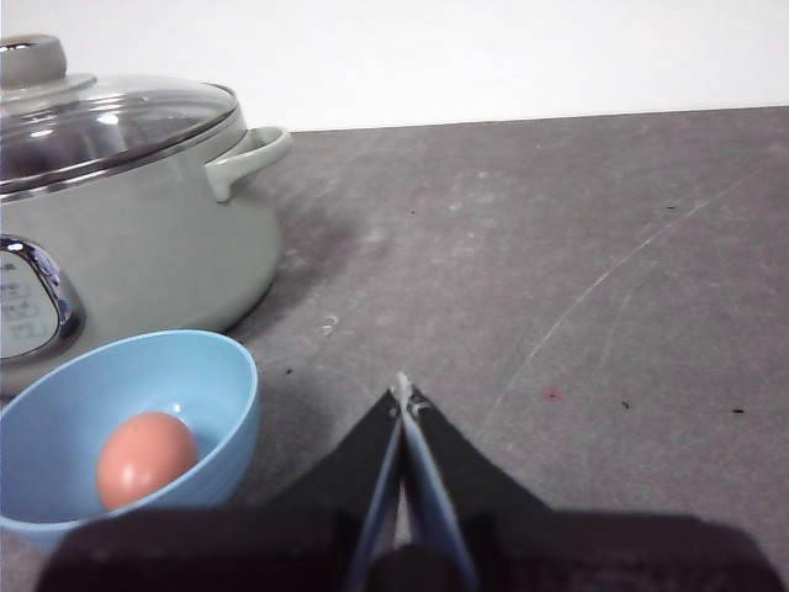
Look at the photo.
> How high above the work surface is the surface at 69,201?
12.7 centimetres
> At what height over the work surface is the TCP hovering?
12.5 centimetres
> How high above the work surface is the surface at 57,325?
6.9 centimetres
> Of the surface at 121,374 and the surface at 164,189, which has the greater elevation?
the surface at 164,189
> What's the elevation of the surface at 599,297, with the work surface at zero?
0.0 centimetres
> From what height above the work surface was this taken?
21.8 centimetres
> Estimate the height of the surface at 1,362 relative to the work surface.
5.0 centimetres
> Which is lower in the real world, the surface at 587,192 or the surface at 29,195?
the surface at 587,192
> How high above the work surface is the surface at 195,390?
2.7 centimetres
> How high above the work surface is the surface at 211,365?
4.0 centimetres
